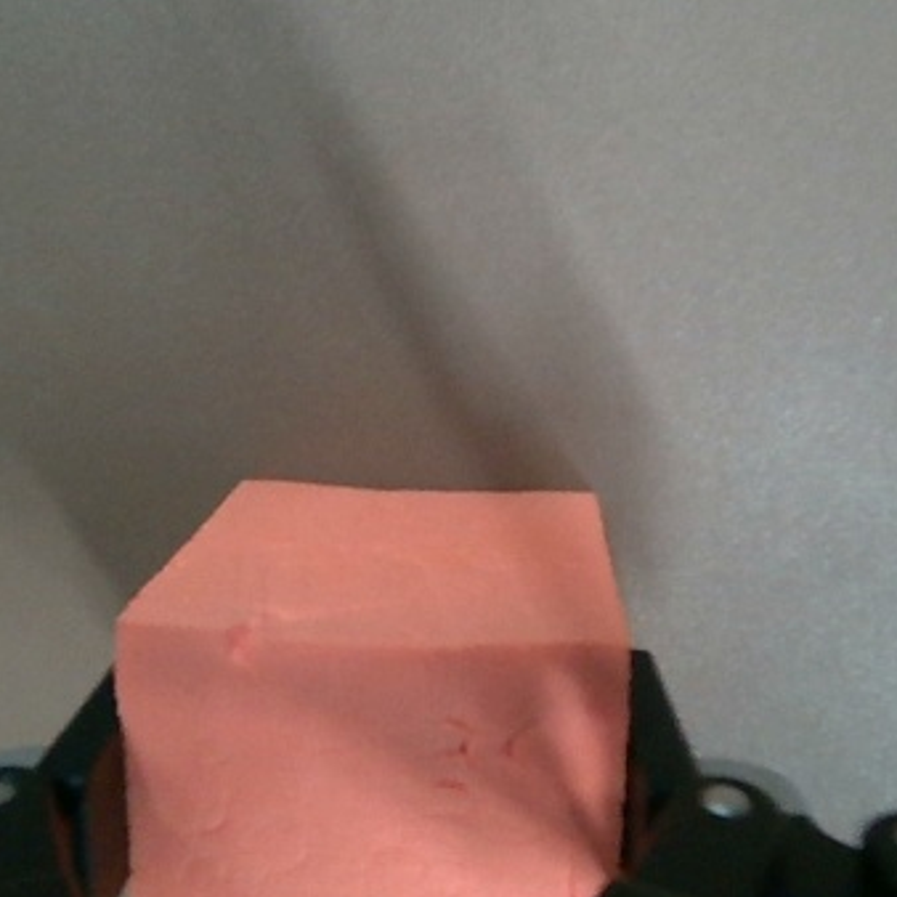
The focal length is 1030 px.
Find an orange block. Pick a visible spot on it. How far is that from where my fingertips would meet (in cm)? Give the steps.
Where the fingertips would meet: pixel (389, 732), depth ≈ 16.4 cm
Orange block: pixel (372, 683), depth ≈ 12.3 cm
Forward = object depth − fingertip depth = 12.3 − 16.4 = -4.1 cm
Right of the fingertips ≈ 0.1 cm
Down from the fingertips ≈ -2.1 cm
Distance = √(forward² + right² + down²) = √((-4.1)² + 0.1² + (-2.1)²) = 4.6 cm
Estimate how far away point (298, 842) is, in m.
0.12
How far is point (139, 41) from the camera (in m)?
0.17
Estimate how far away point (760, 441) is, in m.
0.17
